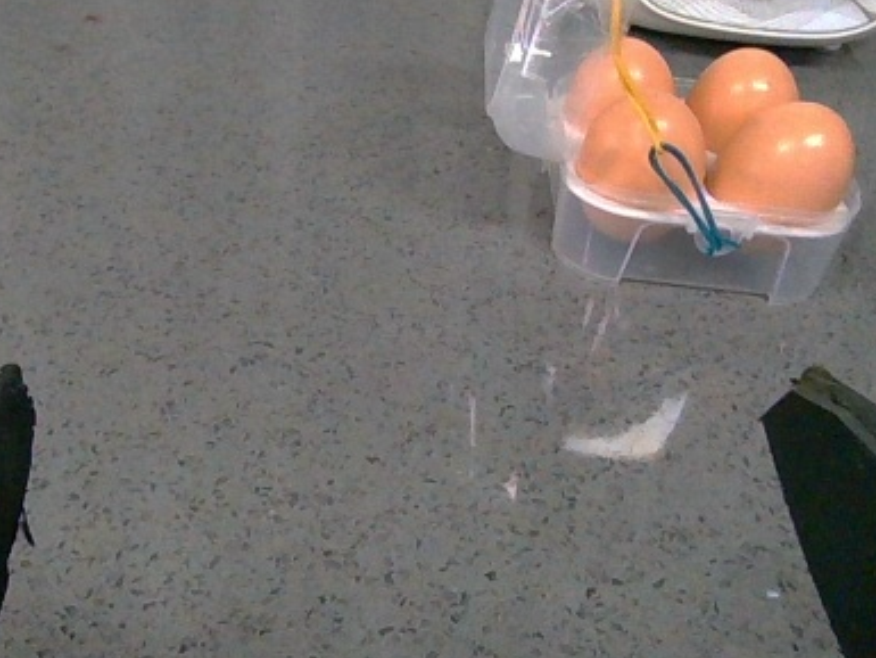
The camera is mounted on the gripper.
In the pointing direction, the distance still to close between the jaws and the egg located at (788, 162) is 19 centimeters.
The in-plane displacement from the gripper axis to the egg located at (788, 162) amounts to 15 centimeters right and 7 centimeters down.
